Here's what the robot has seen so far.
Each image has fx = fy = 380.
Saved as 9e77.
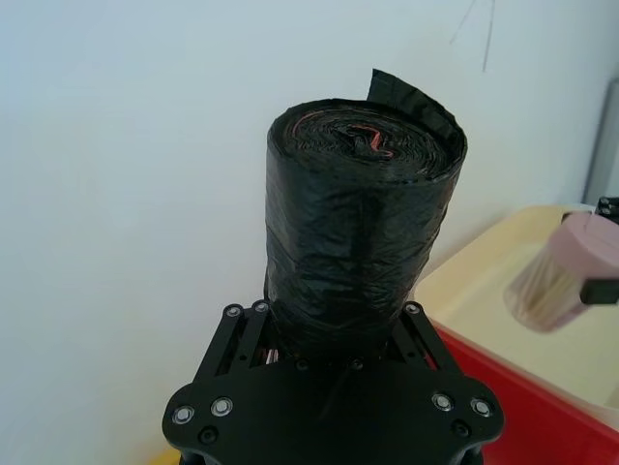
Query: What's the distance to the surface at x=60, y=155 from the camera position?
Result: 23.6 cm
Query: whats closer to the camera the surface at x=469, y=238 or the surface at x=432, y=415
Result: The surface at x=432, y=415
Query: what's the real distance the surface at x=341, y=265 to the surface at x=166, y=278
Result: 23.6 cm
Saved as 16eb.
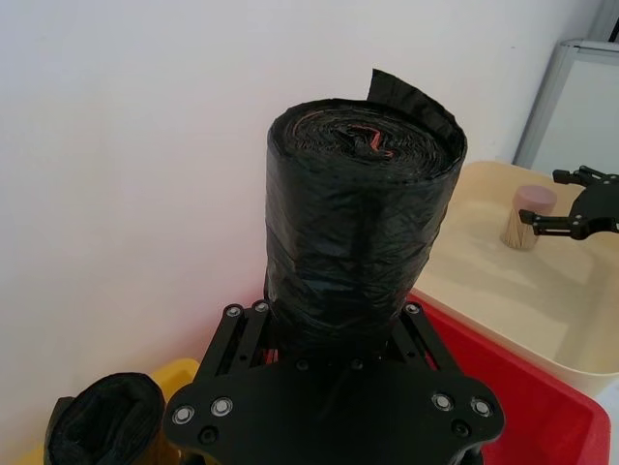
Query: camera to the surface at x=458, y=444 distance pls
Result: 8.9 cm
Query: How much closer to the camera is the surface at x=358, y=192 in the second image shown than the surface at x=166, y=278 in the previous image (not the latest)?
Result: 22.2 cm
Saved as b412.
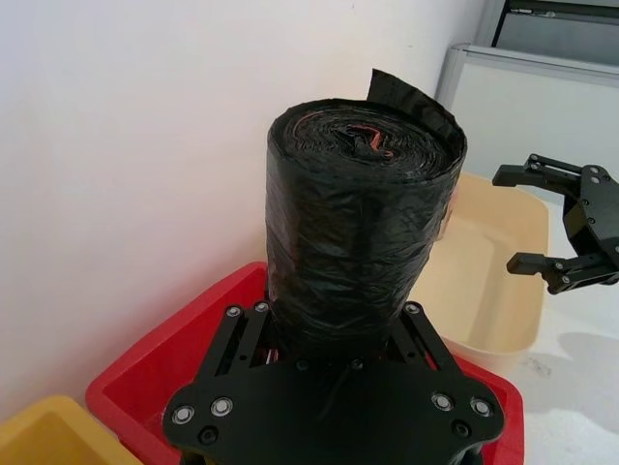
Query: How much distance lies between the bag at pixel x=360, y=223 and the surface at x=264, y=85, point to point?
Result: 28.6 cm
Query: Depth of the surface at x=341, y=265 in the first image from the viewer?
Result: 9.8 cm
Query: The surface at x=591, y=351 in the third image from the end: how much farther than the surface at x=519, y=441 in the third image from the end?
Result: 8.3 cm
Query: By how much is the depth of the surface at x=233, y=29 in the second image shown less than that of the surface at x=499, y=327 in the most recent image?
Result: 15.8 cm
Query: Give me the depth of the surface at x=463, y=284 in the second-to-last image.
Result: 48.6 cm
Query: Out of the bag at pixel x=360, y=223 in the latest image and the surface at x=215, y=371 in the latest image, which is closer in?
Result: The bag at pixel x=360, y=223 in the latest image
